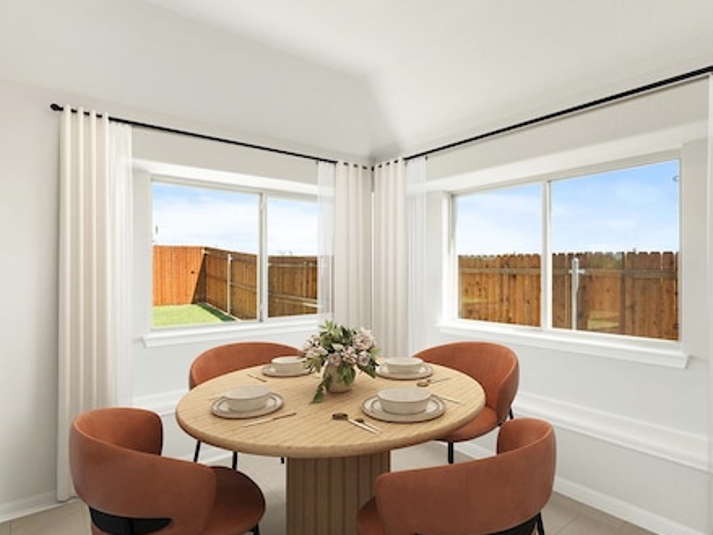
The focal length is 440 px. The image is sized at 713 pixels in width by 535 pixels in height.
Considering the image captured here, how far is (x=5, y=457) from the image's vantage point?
8.48 feet

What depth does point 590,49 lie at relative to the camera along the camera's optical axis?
234 cm

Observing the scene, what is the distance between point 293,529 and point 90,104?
268 cm

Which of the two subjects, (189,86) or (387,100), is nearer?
(189,86)

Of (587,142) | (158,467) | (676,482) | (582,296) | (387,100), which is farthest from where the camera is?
(387,100)

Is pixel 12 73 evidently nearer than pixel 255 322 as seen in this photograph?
Yes

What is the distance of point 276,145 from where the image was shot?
364cm

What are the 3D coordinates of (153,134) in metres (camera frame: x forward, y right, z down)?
(3.07, -1.35, -0.89)

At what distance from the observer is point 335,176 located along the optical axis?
392cm

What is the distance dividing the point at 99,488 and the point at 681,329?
2901 millimetres

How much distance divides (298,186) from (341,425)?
2657mm

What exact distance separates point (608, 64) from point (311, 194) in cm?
268

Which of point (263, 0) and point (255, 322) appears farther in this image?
point (255, 322)

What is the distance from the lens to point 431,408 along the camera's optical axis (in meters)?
1.67

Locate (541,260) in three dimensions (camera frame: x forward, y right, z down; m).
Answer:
(3.28, 1.44, -0.05)

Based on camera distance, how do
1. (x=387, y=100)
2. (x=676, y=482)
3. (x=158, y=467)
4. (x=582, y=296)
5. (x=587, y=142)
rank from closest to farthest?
1. (x=158, y=467)
2. (x=676, y=482)
3. (x=587, y=142)
4. (x=582, y=296)
5. (x=387, y=100)

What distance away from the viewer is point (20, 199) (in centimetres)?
264

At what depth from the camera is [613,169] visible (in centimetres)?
285

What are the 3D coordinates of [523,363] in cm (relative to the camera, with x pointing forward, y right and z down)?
(316, 126, 72)

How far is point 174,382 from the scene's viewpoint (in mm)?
3509

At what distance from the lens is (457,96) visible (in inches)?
124

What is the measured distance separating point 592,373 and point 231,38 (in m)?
3.22

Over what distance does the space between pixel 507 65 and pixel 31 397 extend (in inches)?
137
